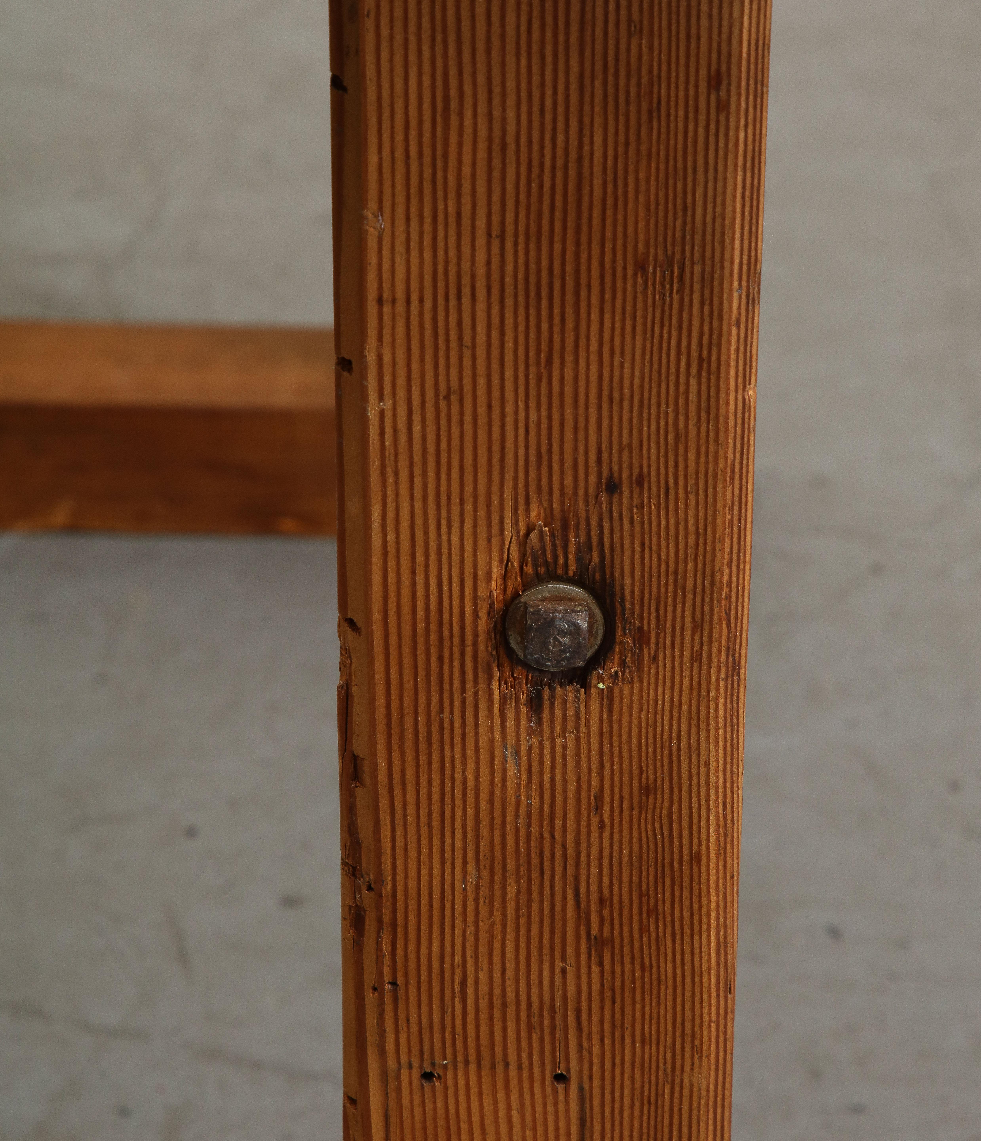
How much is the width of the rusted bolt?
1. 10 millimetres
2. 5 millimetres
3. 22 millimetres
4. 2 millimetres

3

